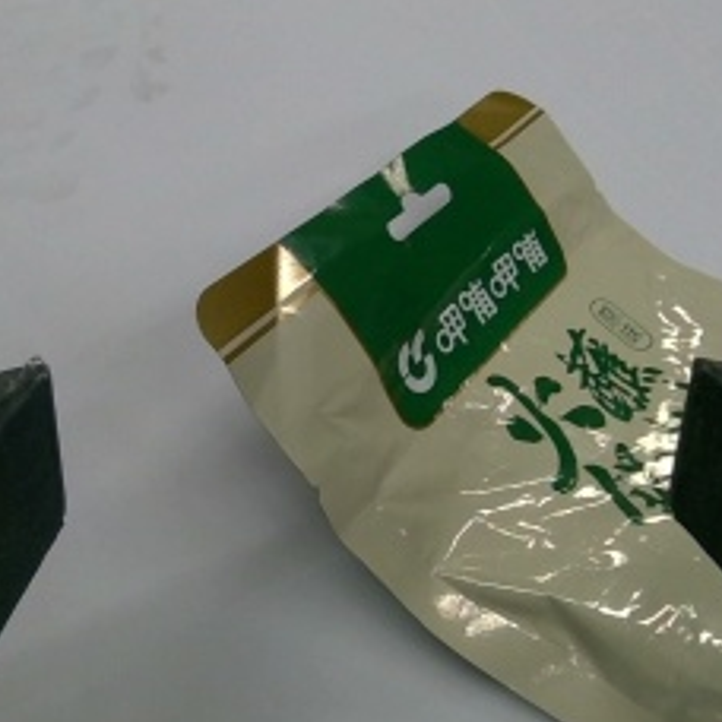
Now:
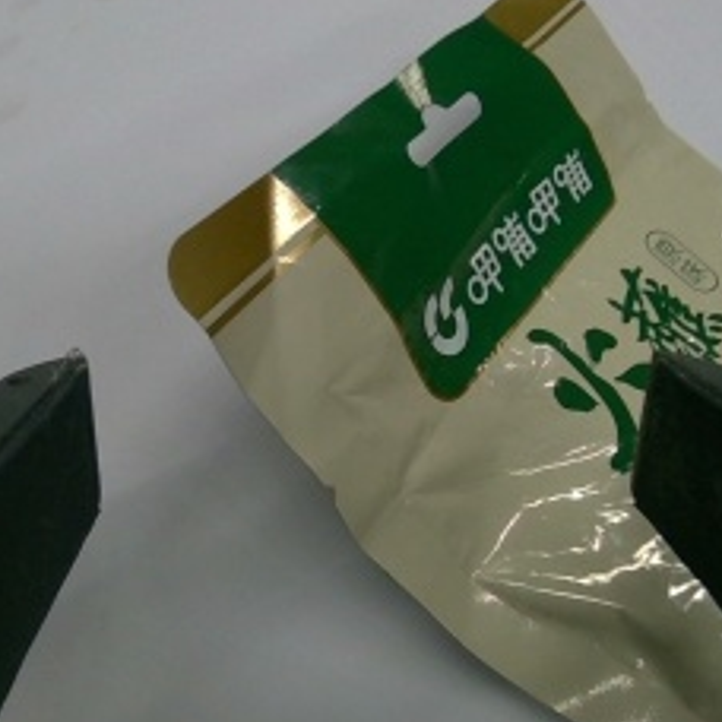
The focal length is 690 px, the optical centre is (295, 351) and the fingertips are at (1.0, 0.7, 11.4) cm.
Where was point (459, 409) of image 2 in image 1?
[426, 436]
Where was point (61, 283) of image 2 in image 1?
[106, 328]
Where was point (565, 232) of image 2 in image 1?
[522, 297]
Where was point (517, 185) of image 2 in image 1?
[482, 257]
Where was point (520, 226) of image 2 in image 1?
[483, 291]
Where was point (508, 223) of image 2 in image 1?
[472, 288]
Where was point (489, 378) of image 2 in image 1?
[452, 413]
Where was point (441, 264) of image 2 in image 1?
[414, 318]
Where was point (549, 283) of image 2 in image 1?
[507, 338]
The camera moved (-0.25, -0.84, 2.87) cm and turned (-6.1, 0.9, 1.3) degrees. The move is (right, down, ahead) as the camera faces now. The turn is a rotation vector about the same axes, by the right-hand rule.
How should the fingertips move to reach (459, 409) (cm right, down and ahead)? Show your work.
Same point in image 1: (426, 436)
Lens distortion: small
With the camera's turn undone = (426, 436) rotated by (6.1, -0.9, -1.3) degrees = (415, 359)
Disparity in y = 359 - 409 = -50 px
Pixels from centre = 359 - 351 = 8 px
Depth = (focal length * move down - pixels from centre * move ahead) / disparity = (690 * (-0.84) - 8 * 2.87) / (-50) = (-579.6 - 22.96) / (-50) = -602.56 / (-50) = 12.1 cm
Right of the camera = (x - centre x) * depth / focal length = (459 - 295) * 12.1 / 690 = 2.9 cm
Down from the camera = (y - centre y) * depth / focal length = (409 - 351) * 12.1 / 690 = 1.0 cm
Offset = (right, down, depth) - fingertips = (2.9, 1.0, 12.1) - (1.0, 0.7, 11.4) = (1.9, 0.3, 0.7) cm
Would the fingertips close on that exact spot? maybe
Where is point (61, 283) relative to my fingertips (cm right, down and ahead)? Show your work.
Same point in image 1: (106, 328)
Lens distortion: small
With the camera's turn undone = (106, 328) rotated by (6.1, -0.9, -1.3) degrees = (91, 258)
Disparity in x = 91 - 61 = 30 px
Pixels from centre = 91 - 295 = -204 px
Depth = (focal length * move right - pixels from centre * move ahead) / disparity = (690 * (-0.25) - (-204) * 2.87) / 30 = (-172.5 - (-585.48)) / 30 = 412.98 / 30 = 13.8 cm
Right of the camera = (x - centre x) * depth / focal length = (61 - 295) * 13.8 / 690 = -4.7 cm
Down from the camera = (y - centre y) * depth / focal length = (283 - 351) * 13.8 / 690 = -1.4 cm
Offset = (right, down, depth) - fingertips = (-4.7, -1.4, 13.8) - (1.0, 0.7, 11.4) = (-5.7, -2.1, 2.4) cm
Would the fingertips close on that exact spot? no
